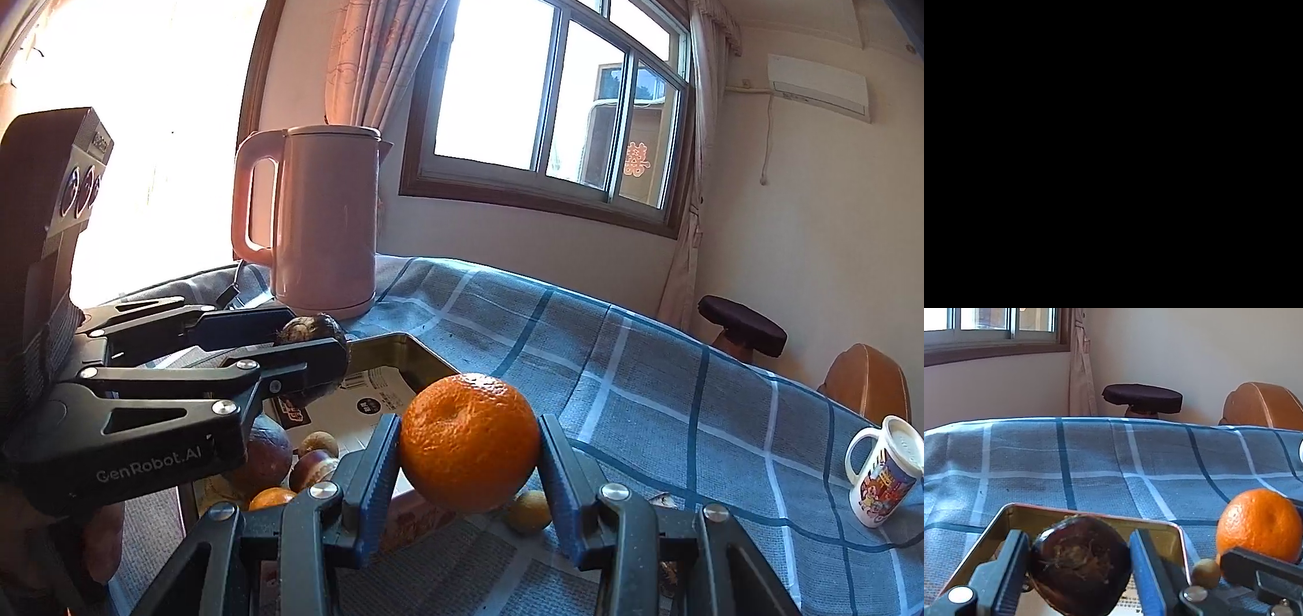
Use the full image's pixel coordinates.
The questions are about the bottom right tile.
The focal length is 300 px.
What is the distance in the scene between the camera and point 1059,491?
0.357 meters

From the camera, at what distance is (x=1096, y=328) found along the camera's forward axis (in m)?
2.501

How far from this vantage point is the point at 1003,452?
0.376 meters

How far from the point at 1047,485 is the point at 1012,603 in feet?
0.924

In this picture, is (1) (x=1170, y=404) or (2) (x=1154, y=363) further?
(2) (x=1154, y=363)

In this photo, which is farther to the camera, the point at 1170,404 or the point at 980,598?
the point at 1170,404

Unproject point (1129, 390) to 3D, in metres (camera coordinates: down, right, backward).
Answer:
(-0.524, 0.125, -2.182)

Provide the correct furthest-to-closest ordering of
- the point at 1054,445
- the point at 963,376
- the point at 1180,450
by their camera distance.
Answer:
the point at 963,376
the point at 1180,450
the point at 1054,445

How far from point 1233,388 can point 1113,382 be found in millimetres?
1077

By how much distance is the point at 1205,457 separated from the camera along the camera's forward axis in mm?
460

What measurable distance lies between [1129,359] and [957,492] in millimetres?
2437

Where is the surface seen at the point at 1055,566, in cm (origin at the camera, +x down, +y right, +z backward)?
(4.0, -2.2, -10.8)

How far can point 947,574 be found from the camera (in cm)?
20.8

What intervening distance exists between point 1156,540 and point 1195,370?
2.445 m

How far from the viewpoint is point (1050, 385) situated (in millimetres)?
2156

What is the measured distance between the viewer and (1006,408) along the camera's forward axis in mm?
1674

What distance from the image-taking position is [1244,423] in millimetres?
1639
